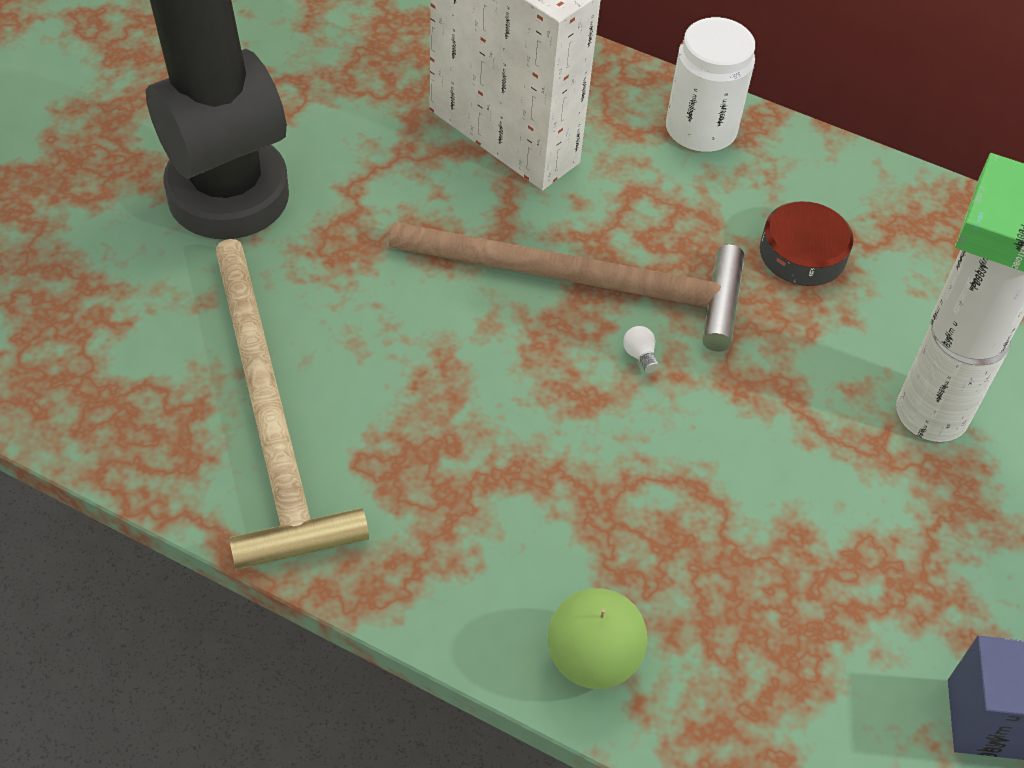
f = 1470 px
distance the can at 944,391 and the point at 556,121
Measure in meters.
Answer: 0.44 m
Can you tell how far the jar at 710,84 is from the camera, in meters?
Answer: 1.42 m
What's the 3D distance the jar at 710,84 to the bulb at 641,347, in meters?
Answer: 0.29 m
